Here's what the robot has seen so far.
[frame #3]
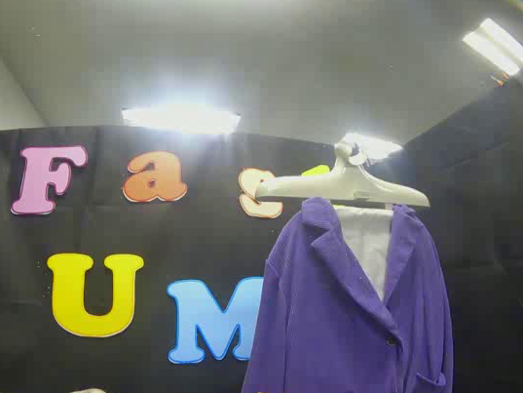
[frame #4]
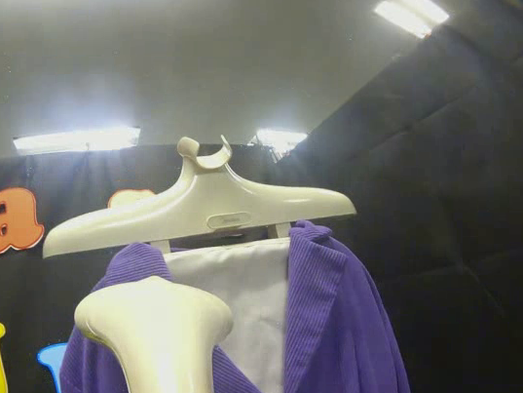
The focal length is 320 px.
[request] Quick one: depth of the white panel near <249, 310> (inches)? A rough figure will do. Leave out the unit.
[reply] 11
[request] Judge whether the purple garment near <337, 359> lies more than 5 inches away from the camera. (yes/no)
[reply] Yes.
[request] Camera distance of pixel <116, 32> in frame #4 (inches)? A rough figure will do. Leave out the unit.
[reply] 70
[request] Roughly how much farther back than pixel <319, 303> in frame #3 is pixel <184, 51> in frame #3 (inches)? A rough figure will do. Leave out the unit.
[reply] 74
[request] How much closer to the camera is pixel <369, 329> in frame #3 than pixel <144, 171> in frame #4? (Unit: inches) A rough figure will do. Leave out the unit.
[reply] 23
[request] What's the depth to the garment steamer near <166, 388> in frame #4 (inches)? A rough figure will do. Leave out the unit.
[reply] 4
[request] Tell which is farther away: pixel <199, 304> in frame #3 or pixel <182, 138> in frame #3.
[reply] pixel <182, 138> in frame #3
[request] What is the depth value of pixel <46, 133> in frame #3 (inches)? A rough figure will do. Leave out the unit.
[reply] 41
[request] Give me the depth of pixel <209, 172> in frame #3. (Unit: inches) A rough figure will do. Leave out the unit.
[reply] 47
